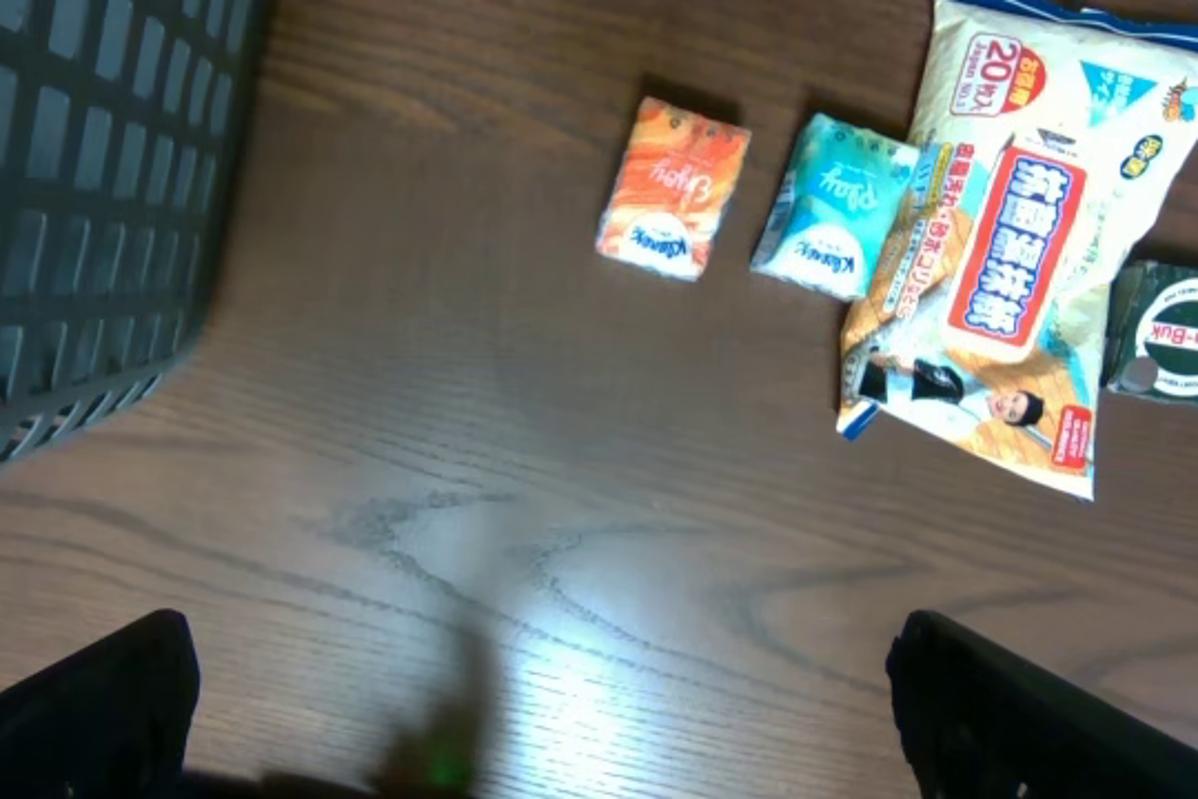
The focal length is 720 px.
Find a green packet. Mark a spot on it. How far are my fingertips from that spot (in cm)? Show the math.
Where the fingertips would meet: at (528, 656), depth ≈ 9.5 cm
Green packet: at (1174, 320), depth ≈ 33.6 cm
Ahead = object depth - fingertip depth = 33.6 - 9.5 = 24.1 cm
Right of the fingertips ≈ 30.2 cm
Down from the fingertips ≈ -7.2 cm
Distance = sqrt(ahead^2 + right^2 + down^2) = sqrt(24.1^2 + 30.2^2 + (-7.2)^2) = 39.3 cm
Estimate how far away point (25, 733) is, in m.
0.068
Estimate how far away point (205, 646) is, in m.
0.406
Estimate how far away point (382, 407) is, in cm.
38.3
